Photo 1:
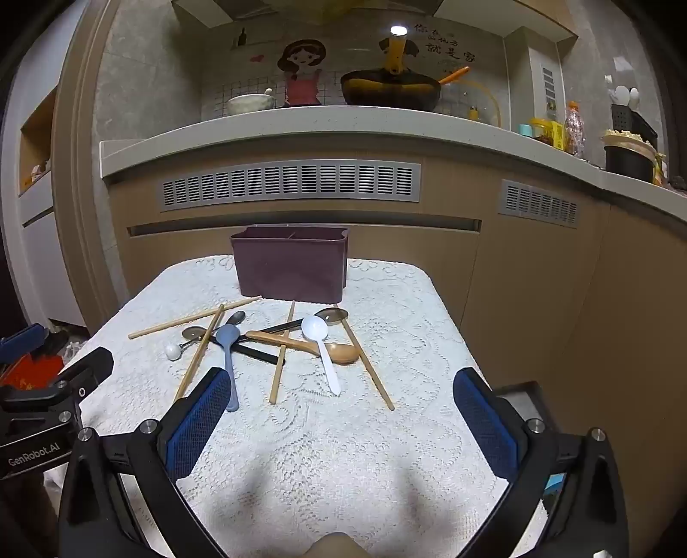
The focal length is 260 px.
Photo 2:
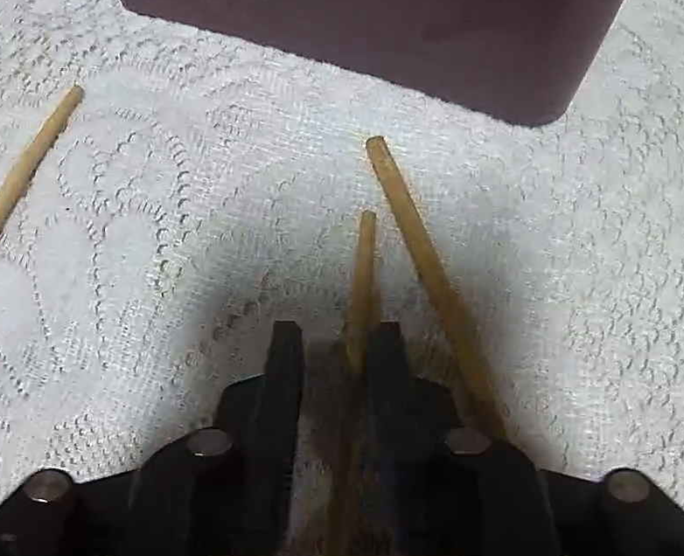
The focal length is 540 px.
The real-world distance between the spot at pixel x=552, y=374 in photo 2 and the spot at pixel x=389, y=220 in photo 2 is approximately 6.0 centimetres.
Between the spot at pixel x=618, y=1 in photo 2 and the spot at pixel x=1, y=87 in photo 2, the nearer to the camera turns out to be the spot at pixel x=618, y=1 in photo 2.
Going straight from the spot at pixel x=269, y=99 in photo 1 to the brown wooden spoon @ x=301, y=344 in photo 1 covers 56.1 centimetres.
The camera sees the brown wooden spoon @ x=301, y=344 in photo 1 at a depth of 31.4 centimetres.
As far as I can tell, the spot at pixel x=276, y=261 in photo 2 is 14.3 centimetres from the camera.
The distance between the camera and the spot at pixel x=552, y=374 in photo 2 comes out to 13.0 centimetres.
